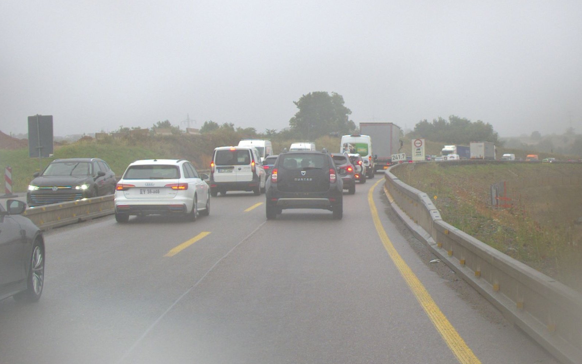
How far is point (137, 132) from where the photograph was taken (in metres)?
27.2

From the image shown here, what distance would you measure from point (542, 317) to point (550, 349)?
11.8 inches

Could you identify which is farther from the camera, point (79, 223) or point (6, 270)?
point (79, 223)

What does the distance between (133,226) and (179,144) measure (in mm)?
2010

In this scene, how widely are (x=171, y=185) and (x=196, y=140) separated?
111 centimetres

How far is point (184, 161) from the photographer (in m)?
27.6

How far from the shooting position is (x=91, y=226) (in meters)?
27.1

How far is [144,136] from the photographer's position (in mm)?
27219

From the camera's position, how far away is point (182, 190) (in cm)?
2722

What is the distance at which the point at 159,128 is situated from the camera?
27.3 metres

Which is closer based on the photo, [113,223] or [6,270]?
[6,270]

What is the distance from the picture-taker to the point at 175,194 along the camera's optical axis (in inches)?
1072

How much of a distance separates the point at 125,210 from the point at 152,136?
5.50 ft

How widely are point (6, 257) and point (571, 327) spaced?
411 cm

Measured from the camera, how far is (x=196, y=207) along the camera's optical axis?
27381 millimetres

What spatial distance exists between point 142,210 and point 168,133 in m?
1.75

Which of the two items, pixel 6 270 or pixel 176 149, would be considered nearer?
pixel 6 270

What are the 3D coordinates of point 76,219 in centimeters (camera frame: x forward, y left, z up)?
(2733, 463, -80)

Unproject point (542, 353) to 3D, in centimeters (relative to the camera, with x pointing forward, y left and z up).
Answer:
(959, -191, -130)

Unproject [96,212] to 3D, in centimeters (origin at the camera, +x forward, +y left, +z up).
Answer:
(2989, 460, -71)

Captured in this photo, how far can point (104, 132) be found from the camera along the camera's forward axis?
27.2 meters
